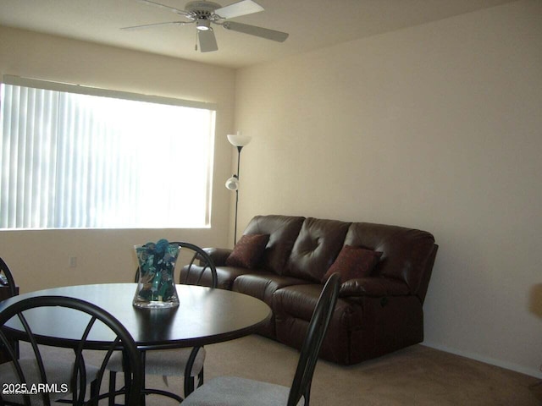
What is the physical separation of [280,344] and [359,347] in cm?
78

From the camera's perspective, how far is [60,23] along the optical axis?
4680 millimetres

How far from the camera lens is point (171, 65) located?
232 inches

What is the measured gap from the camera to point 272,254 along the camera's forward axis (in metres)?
4.90

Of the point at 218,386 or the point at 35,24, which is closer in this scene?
the point at 218,386

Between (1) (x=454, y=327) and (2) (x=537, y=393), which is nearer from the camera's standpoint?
(2) (x=537, y=393)

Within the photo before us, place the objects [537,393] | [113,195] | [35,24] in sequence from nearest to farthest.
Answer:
[537,393] → [35,24] → [113,195]

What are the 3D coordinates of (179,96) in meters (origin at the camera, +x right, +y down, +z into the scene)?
(-1.03, -1.20, 5.99)

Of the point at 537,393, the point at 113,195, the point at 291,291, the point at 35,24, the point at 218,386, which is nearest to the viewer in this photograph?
the point at 218,386

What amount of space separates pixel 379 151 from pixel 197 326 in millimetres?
3183

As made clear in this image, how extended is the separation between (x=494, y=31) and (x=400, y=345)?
2409 millimetres

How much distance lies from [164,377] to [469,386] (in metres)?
1.98

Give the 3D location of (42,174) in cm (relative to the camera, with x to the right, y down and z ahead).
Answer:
(-223, -28, 518)

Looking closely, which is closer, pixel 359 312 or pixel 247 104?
pixel 359 312

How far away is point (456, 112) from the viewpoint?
4.12 meters

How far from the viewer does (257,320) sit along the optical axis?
78.5 inches

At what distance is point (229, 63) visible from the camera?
6.09 meters

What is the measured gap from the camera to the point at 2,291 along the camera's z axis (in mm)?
3086

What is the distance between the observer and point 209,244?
20.6 feet

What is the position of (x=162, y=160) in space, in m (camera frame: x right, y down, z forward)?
(-1.22, -0.48, 5.95)

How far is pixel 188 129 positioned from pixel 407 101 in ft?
8.83

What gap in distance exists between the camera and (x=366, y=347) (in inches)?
143

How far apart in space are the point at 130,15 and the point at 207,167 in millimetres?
2294
